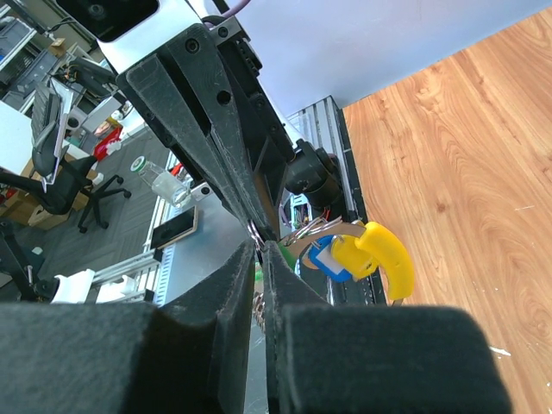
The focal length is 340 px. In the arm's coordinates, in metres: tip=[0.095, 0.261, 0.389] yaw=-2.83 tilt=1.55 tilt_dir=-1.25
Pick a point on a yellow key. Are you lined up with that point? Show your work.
Yellow key: at (378, 247)
Going straight down, the gripper lands at: (426, 391)
Error right in the picture ≈ 0.043 m (as if seen from straight overhead; perspective puts the point's pixel left of the landing spot)
Error up in the picture ≈ 0.012 m
Picture right, in the arm's axes = (cos(yaw), sin(yaw)) = (cos(-2.83), sin(-2.83)) = (-0.952, -0.307)
Picture up, in the arm's axes = (-sin(yaw), cos(yaw)) = (0.307, -0.952)
Move = error right × picture right + error up × picture up = 0.043 × (-0.952, -0.307) + 0.012 × (0.307, -0.952) = (-0.037, -0.025) m
Target = tip + move = (0.095, 0.261) + (-0.037, -0.025) = (0.058, 0.236) m
Length of the move = √((-0.037)² + (-0.025)²) = 0.045 m
Lined up (within 0.02 m)? 0.045 ≥ 0.02, so no
